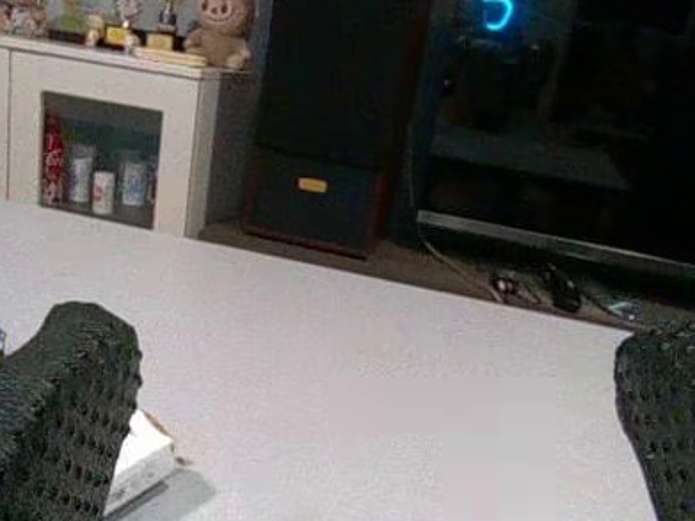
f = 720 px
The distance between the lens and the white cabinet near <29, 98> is 122.0 centimeters.
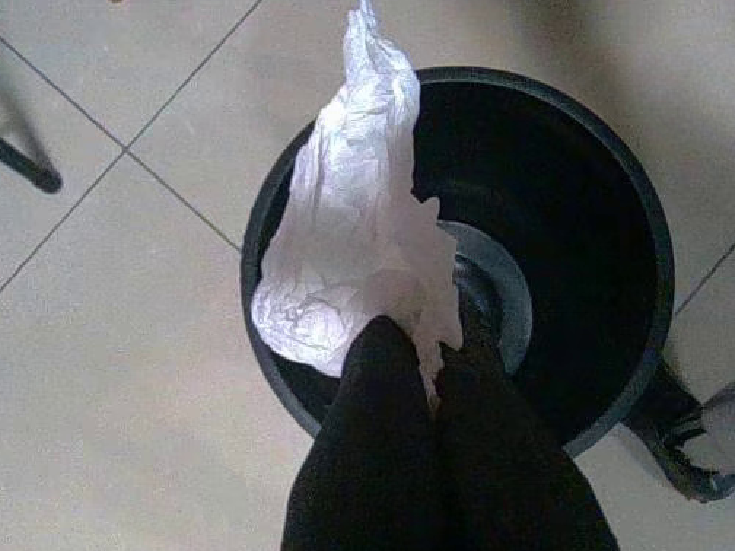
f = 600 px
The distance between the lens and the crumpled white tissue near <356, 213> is 11.6 centimeters.
